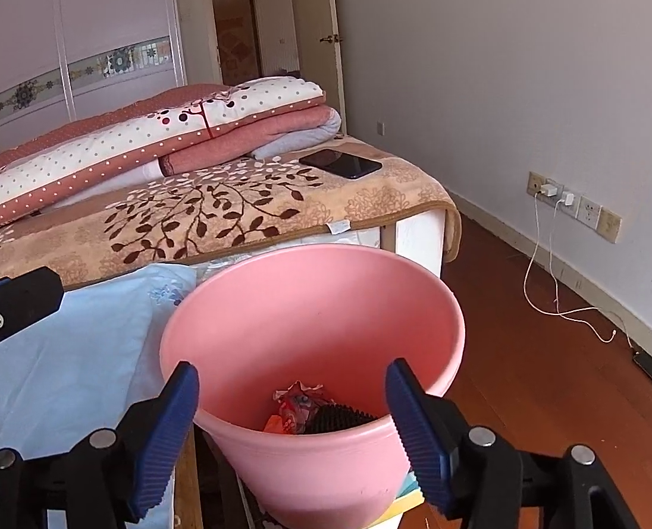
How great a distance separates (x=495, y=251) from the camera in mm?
1339

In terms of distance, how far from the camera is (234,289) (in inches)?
13.17

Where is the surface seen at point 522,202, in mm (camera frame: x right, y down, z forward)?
(774, -245, 1283)

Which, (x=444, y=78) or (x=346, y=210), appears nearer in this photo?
(x=346, y=210)

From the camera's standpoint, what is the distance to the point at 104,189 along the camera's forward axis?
63.7 cm

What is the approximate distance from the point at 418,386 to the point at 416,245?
51.7 centimetres

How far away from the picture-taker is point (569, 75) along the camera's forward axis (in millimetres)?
887

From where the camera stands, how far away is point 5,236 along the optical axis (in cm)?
53.2

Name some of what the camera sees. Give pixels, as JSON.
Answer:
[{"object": "charger cable", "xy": [556, 298]}]

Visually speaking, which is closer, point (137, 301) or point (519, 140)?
point (137, 301)

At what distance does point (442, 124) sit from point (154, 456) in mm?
1836

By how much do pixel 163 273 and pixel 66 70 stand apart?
104.71 inches

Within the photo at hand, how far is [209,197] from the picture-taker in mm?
554

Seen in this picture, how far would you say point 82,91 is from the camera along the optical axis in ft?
6.60

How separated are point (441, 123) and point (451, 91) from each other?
18.9 cm

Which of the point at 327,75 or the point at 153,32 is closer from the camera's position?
the point at 153,32

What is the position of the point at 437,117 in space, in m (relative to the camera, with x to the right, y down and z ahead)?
(0.565, -0.727, 1.668)

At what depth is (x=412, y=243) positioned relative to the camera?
0.60 meters
